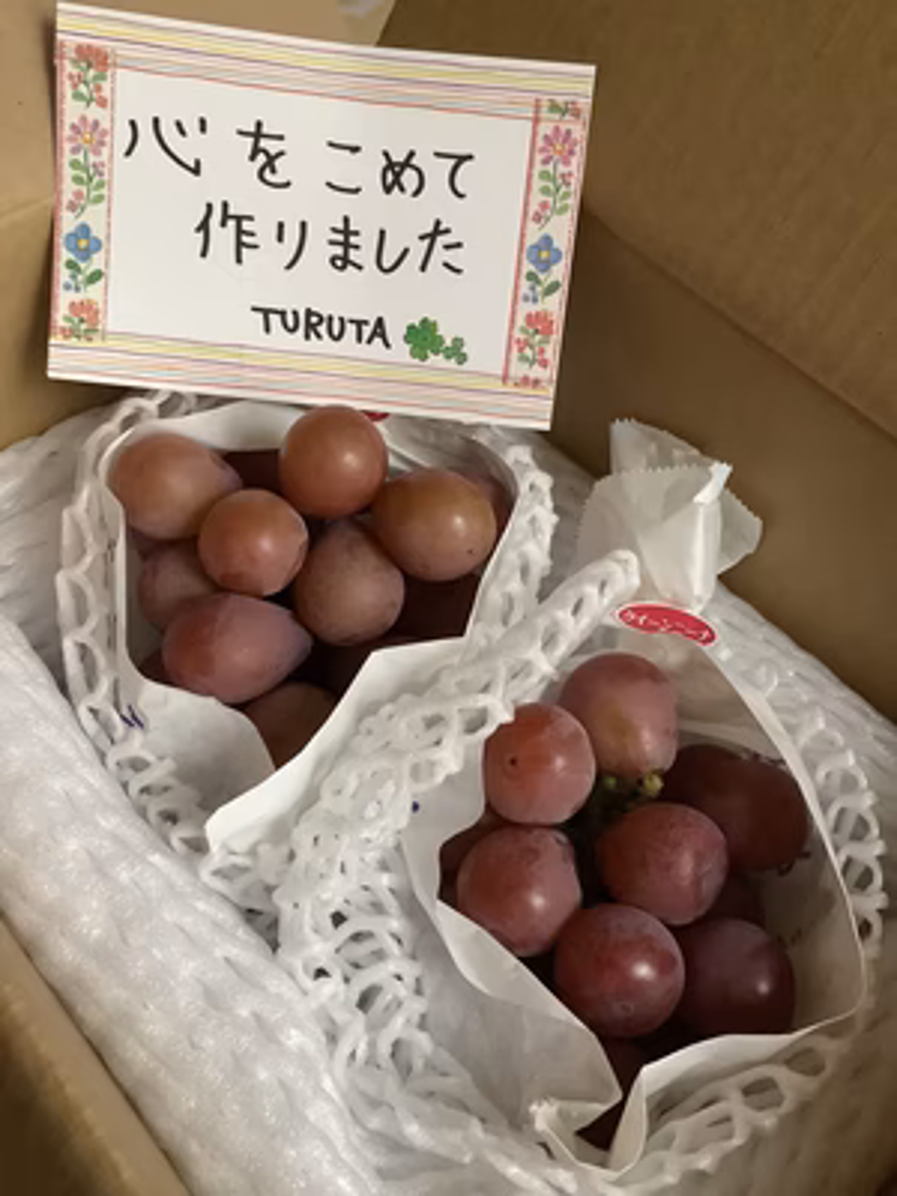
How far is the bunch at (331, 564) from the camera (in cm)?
32.8
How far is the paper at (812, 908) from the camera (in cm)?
29.4
